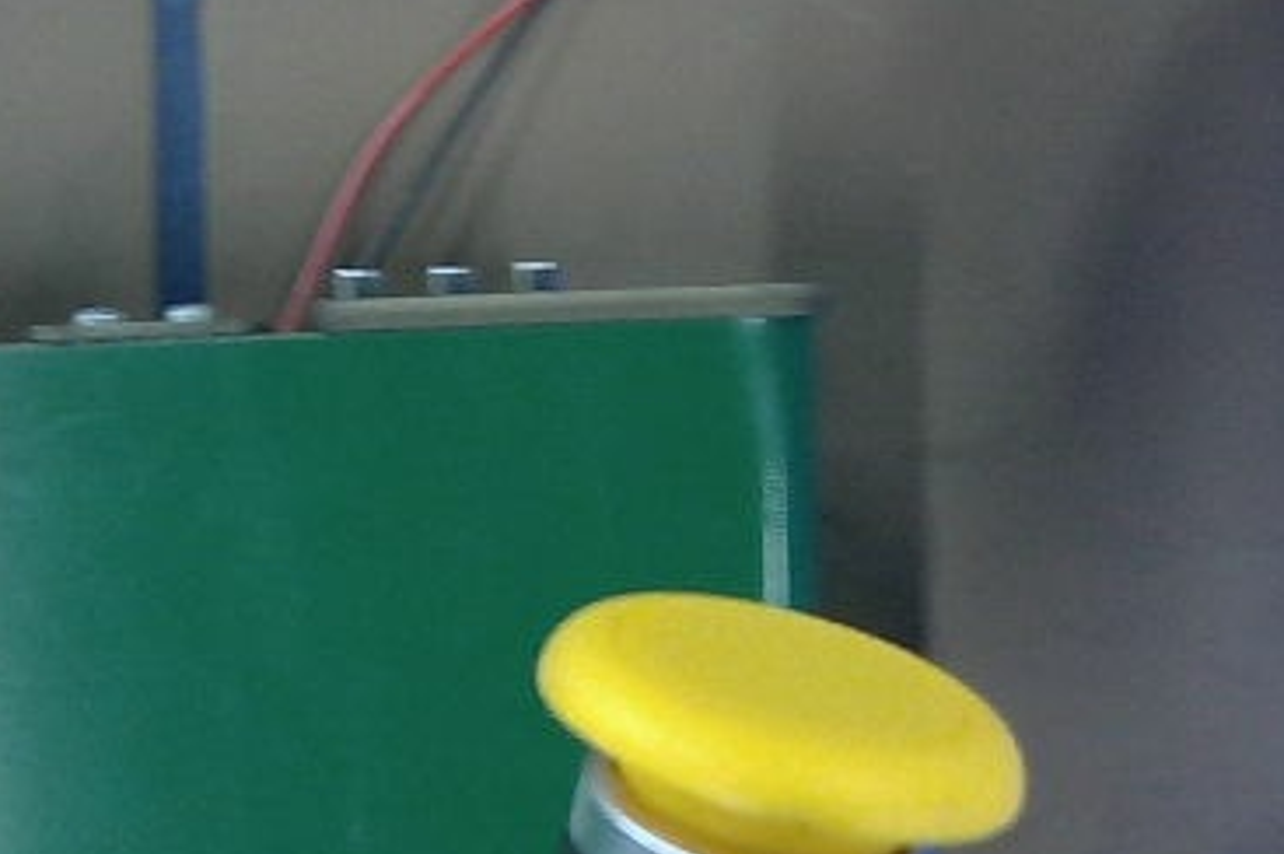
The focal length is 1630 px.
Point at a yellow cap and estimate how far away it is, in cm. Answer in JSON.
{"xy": [781, 740], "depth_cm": 13.1}
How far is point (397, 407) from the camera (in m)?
0.259
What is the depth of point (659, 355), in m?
0.261
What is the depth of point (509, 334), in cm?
25.9
